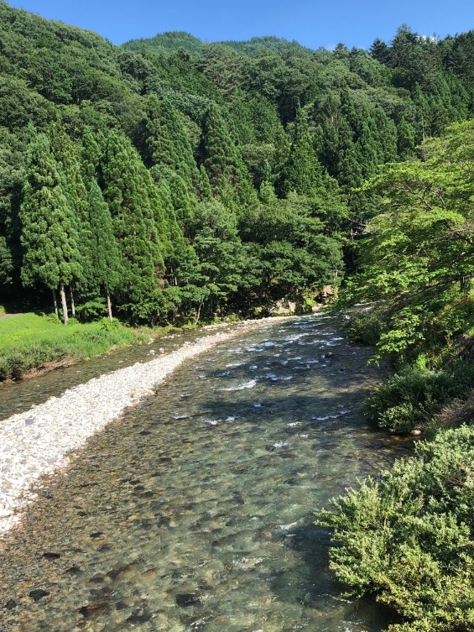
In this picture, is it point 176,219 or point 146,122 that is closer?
point 176,219

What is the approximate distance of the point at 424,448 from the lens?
8.82 metres

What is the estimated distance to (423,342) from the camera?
57.4ft

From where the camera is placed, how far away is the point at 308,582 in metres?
6.86

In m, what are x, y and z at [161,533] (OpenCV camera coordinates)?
(-1.47, 4.22, 8.72)

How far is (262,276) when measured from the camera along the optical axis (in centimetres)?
5095

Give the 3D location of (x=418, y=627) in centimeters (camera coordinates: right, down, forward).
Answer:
(199, 343, 507)

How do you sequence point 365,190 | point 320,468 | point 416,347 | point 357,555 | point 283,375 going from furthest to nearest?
point 283,375 → point 416,347 → point 365,190 → point 320,468 → point 357,555

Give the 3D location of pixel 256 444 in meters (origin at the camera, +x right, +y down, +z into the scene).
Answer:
(0.52, 3.56, 12.76)

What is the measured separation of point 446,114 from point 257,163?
3294 cm

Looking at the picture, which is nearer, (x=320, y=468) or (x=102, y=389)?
(x=320, y=468)

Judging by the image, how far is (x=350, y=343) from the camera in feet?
88.8

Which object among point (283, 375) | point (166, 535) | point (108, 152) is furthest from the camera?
point (108, 152)

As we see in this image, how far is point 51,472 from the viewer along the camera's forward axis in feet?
39.8

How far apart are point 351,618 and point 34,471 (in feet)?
30.2

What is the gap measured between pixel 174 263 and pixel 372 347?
26677mm

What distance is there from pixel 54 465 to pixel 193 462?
13.3ft

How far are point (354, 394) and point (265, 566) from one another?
10.2 m

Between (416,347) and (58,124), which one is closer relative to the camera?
(416,347)

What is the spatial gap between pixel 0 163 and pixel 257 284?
97.8ft

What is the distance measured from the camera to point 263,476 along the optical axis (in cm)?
1068

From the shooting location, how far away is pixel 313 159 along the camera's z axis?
70.4 meters

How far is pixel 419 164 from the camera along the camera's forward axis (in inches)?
632
